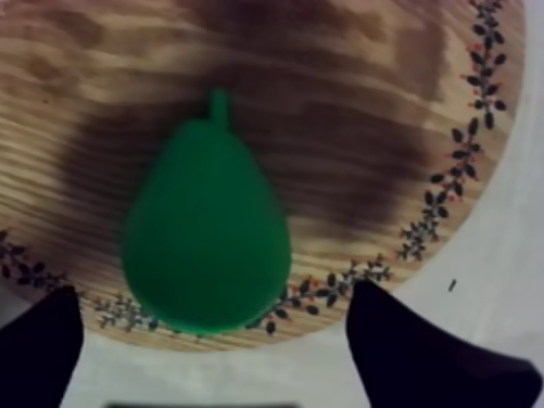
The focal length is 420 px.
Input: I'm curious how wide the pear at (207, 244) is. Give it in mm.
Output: Edge to edge, the pear at (207, 244) spans 59 mm.
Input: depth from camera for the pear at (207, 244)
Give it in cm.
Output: From where the picture was taken, the pear at (207, 244) is about 13.8 cm away.
